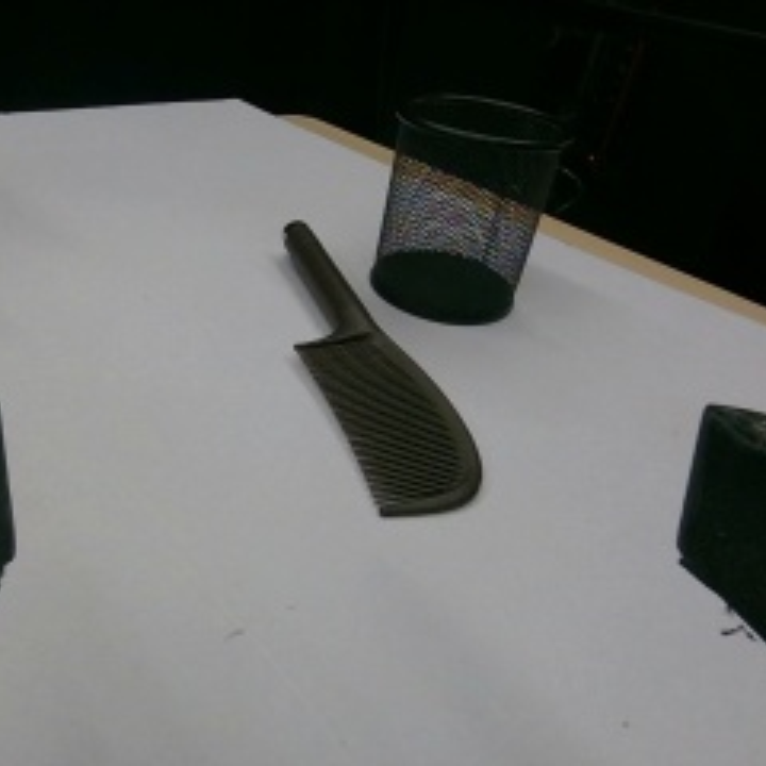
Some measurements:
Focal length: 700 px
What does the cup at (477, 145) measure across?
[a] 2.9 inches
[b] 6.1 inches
a
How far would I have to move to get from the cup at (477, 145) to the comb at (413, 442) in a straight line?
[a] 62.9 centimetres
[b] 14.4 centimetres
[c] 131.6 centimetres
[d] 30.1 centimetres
b
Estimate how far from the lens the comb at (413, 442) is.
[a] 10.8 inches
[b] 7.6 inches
a
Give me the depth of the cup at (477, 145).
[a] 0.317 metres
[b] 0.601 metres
a
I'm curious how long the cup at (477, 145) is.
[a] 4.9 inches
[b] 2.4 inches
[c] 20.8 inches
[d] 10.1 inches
a
